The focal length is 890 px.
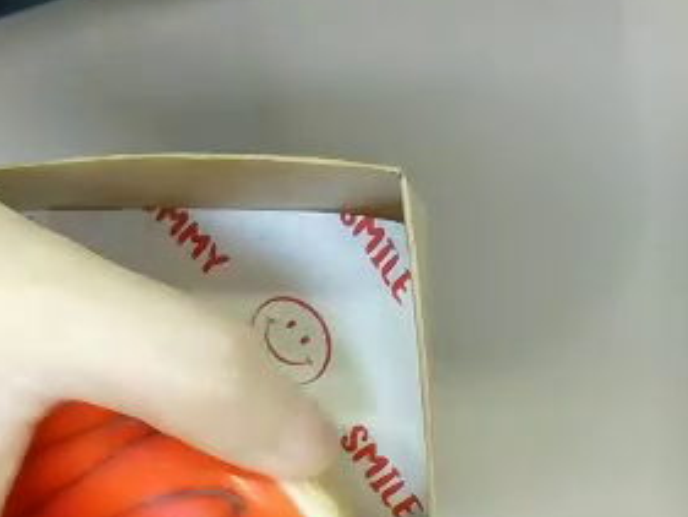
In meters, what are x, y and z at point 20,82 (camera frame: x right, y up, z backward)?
(-0.124, 0.069, -0.324)

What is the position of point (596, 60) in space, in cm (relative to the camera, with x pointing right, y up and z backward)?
(8.4, 6.8, -28.7)

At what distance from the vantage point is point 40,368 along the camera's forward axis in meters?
0.14

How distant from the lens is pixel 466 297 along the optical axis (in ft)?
0.99

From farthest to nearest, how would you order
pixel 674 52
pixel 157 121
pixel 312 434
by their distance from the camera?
pixel 157 121 → pixel 674 52 → pixel 312 434

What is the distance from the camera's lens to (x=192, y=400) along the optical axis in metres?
0.14

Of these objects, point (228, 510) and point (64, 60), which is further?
point (64, 60)

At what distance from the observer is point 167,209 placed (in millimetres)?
173

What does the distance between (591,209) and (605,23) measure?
6.4 cm

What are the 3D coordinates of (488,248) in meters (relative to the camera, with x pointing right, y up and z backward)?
(0.049, 0.004, -0.300)

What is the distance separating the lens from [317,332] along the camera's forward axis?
0.17 meters

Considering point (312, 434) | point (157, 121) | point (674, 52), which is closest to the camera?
point (312, 434)

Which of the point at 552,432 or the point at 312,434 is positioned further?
the point at 552,432

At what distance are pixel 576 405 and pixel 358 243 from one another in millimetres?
165

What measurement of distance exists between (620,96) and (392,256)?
0.16m

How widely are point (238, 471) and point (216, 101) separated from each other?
0.18 meters

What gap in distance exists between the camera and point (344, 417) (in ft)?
0.54

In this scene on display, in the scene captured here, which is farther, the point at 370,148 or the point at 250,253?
the point at 370,148

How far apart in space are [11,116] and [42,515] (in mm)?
198

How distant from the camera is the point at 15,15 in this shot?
32.1 cm

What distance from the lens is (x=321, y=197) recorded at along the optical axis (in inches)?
6.45

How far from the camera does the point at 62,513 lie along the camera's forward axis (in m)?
0.17

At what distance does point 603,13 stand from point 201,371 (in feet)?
0.68
